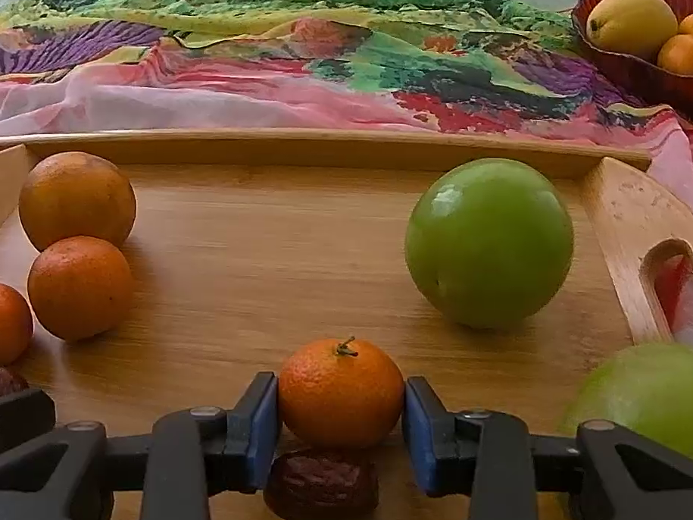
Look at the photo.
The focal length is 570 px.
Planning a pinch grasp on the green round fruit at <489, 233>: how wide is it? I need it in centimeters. 5.6 cm
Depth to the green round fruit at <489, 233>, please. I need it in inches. 6.7 in
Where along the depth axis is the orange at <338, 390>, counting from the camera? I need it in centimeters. 12.8 cm
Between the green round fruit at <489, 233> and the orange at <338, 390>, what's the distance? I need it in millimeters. 73 mm
